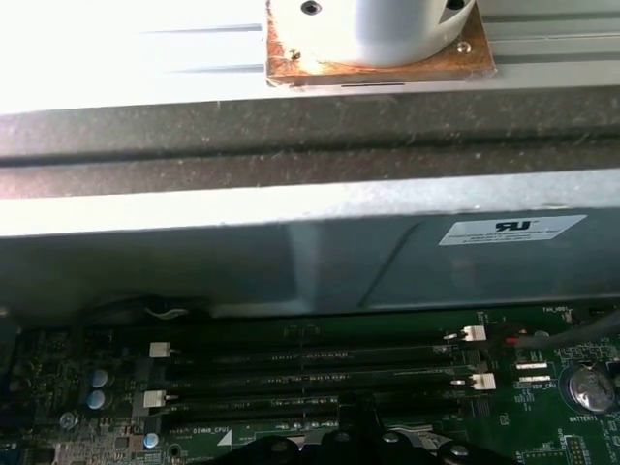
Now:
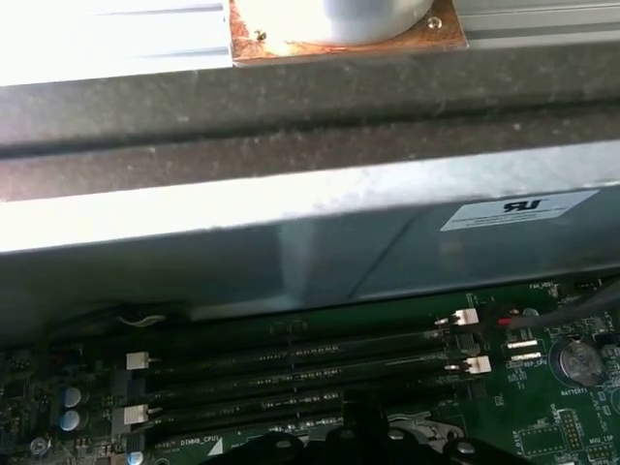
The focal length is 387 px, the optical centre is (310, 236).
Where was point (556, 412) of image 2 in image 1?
[563, 437]
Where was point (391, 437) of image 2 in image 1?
[386, 440]
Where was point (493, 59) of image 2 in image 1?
[461, 99]
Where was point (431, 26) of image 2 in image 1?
[460, 50]
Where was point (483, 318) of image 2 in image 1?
[491, 336]
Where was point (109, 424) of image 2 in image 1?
[130, 407]
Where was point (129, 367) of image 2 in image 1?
[151, 355]
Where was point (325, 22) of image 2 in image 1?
[355, 45]
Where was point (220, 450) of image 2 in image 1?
[229, 442]
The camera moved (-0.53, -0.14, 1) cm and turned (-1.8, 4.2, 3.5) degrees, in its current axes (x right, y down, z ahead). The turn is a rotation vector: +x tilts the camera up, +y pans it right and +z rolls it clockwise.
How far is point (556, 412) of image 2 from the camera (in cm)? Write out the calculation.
In image 1: (563, 437)
Lens distortion: small
Corrected for the turn = (563, 437) rotated by (1.8, -4.2, -3.5) degrees = (532, 399)
Disparity in x = 532 - 556 = -24 px
Pixels from centre = 532 - 310 = 222 px
Depth = (focal length * move right - pixels from centre * move ahead) / disparity = (387 * (-0.53) - 222 * 1) / (-24) = (-205.11 - 222) / (-24) = -427.11 / (-24) = 17.8 cm
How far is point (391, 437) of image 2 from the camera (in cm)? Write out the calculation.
In image 1: (386, 440)
Lens distortion: small
Corrected for the turn = (386, 440) rotated by (1.8, -4.2, -3.5) degrees = (368, 418)
Disparity in x = 368 - 391 = -23 px
Pixels from centre = 368 - 310 = 58 px
Depth = (focal length * move right - pixels from centre * move ahead) / disparity = (387 * (-0.53) - 58 * 1) / (-23) = (-205.11 - 58) / (-23) = -263.11 / (-23) = 11.4 cm
